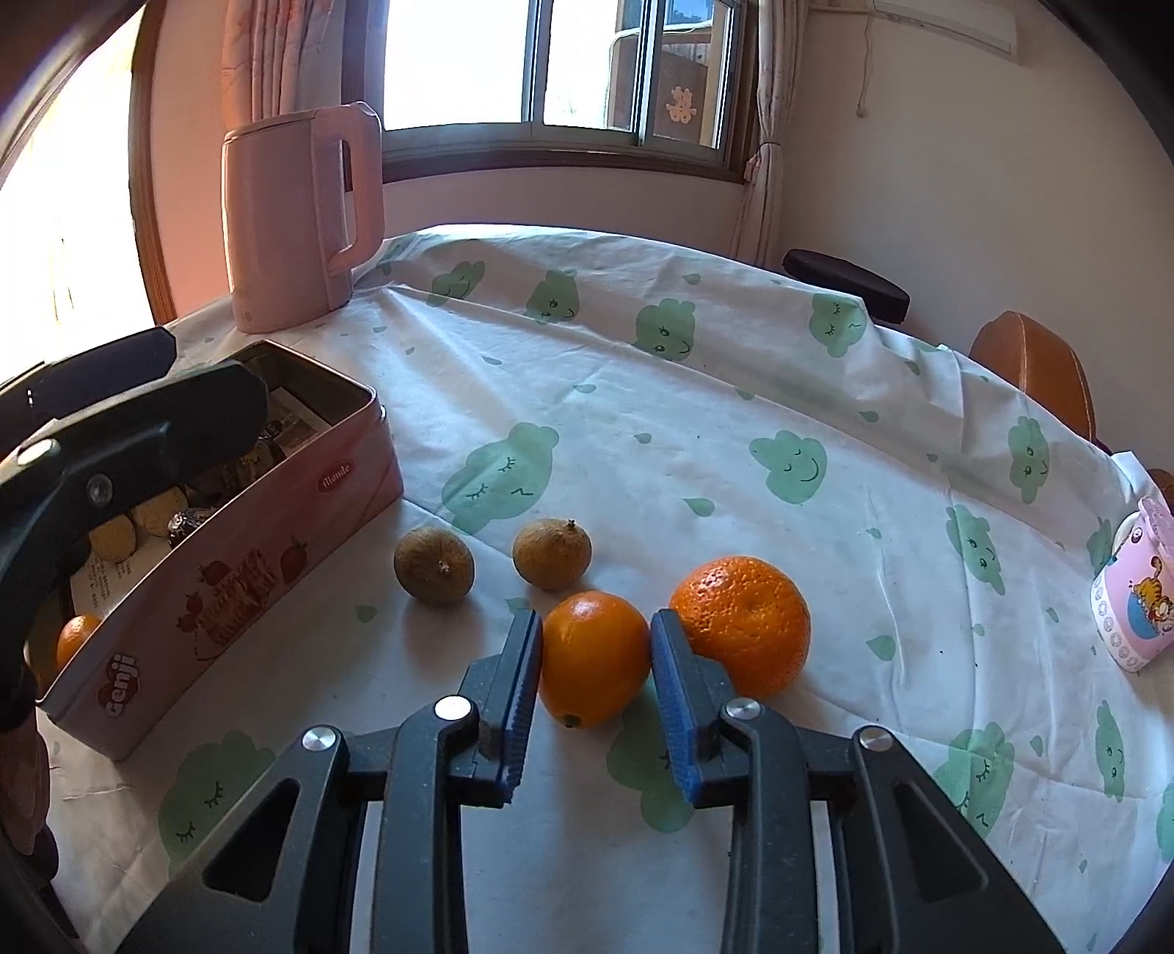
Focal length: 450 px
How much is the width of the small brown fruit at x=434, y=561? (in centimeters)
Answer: around 2.8 cm
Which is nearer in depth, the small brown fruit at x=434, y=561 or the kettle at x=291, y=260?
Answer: the small brown fruit
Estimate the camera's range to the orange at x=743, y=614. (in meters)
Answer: around 0.122 m
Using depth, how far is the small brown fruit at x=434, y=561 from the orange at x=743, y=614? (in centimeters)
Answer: around 9.7 cm
